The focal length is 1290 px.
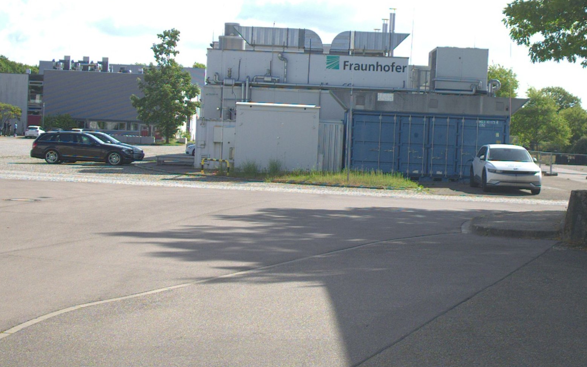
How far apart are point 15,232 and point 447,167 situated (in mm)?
31815

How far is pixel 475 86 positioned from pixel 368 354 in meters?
45.9

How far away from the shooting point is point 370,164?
48475 mm

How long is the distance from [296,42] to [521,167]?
15005 mm

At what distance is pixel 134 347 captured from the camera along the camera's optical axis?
31.2 ft

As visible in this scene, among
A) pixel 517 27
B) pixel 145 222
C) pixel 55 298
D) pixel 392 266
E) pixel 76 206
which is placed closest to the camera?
pixel 55 298

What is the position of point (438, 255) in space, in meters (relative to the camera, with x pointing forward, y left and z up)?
(17.53, -1.98, -0.97)

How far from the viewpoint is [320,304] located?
39.7 ft

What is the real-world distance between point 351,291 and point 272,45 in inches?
1891

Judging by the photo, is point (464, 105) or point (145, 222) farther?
point (464, 105)

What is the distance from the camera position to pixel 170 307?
11.8 metres

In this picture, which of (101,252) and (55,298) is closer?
(55,298)

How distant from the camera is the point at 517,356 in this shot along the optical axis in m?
9.18

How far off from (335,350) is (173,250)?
7.71m

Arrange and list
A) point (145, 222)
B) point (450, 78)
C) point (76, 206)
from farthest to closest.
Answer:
point (450, 78) > point (76, 206) > point (145, 222)

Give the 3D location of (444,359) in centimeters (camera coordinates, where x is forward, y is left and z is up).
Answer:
(902, -106, -122)

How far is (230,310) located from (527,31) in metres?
21.5

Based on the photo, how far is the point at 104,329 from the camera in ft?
33.9

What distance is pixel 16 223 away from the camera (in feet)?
64.6

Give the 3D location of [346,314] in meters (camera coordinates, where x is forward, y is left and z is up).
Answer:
(11.23, -0.46, -1.13)

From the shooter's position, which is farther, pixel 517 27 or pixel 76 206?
pixel 517 27

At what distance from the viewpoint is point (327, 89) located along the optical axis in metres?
54.2

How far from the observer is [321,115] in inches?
1880
